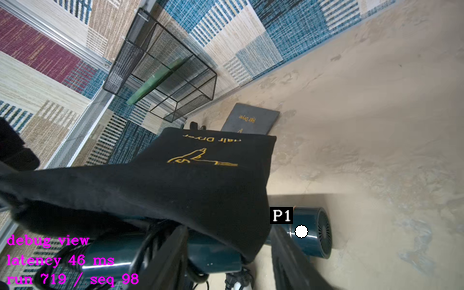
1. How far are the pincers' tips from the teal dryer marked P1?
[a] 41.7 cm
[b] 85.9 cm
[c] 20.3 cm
c
